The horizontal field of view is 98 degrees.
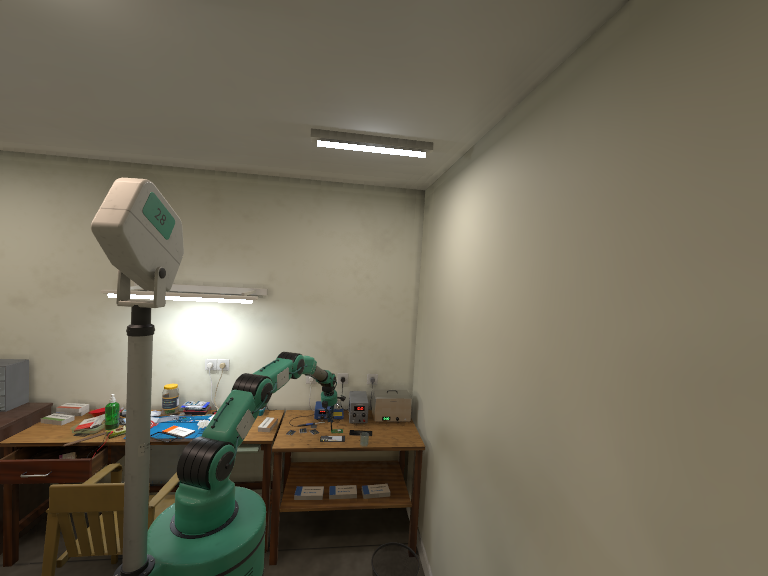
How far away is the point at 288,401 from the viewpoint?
2546 millimetres

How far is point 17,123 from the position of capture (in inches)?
68.13

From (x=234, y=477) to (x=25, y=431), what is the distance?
4.224 feet

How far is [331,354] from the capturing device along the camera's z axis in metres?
2.571

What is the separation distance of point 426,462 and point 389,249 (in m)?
1.517

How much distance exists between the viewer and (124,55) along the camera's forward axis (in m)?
1.095

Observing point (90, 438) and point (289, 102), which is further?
point (90, 438)

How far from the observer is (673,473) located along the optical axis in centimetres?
61.7

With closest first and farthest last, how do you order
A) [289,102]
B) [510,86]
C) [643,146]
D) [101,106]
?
1. [643,146]
2. [510,86]
3. [289,102]
4. [101,106]

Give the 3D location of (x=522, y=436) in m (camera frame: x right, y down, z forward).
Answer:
(0.461, 0.494, 1.108)

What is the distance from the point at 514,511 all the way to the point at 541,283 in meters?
0.780

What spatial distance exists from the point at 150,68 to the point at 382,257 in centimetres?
171.6

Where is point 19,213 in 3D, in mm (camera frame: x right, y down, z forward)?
(-2453, -501, 2243)

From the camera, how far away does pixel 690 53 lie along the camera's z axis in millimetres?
626

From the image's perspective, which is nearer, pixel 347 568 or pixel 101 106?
pixel 101 106

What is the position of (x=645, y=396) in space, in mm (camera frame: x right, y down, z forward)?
(534, 221, 680)

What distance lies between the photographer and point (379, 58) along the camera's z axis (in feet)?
3.391

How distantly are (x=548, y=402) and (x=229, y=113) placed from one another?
1683 mm

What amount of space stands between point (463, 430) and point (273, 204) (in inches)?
77.27

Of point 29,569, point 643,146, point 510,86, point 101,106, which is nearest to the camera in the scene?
point 643,146

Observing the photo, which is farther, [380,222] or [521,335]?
[380,222]

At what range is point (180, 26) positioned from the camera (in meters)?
0.944

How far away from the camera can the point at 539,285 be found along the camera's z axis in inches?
41.67
